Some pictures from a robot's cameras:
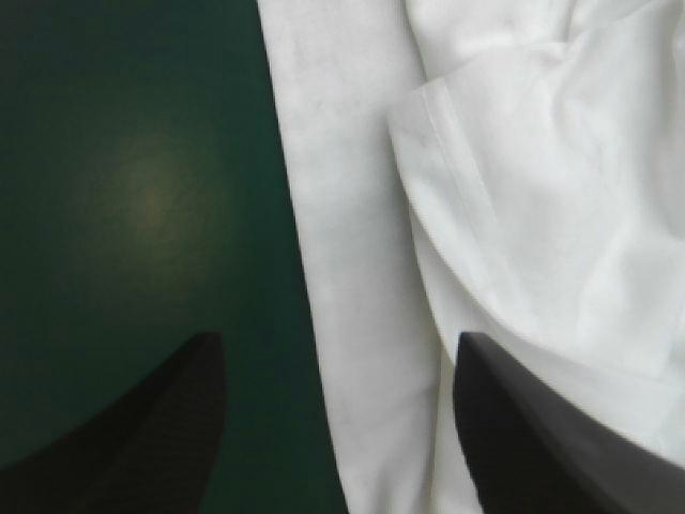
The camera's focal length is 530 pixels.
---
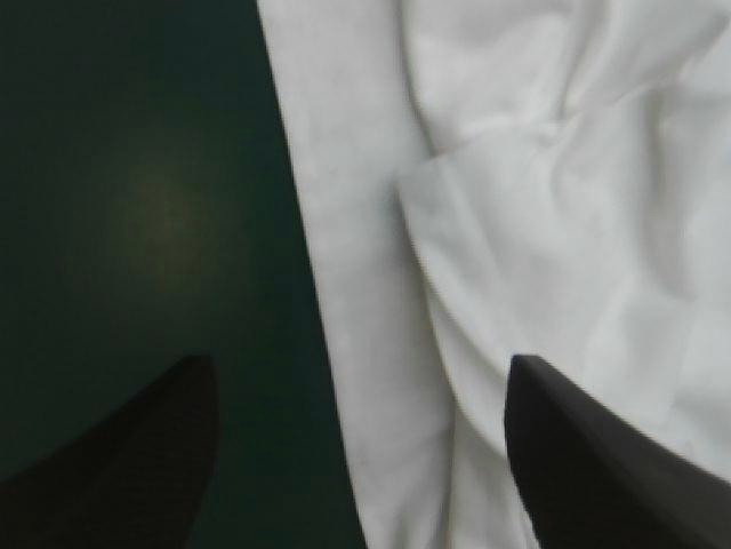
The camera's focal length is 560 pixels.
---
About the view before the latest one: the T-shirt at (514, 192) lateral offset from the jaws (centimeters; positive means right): 5.1
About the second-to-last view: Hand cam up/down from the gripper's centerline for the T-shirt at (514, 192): up
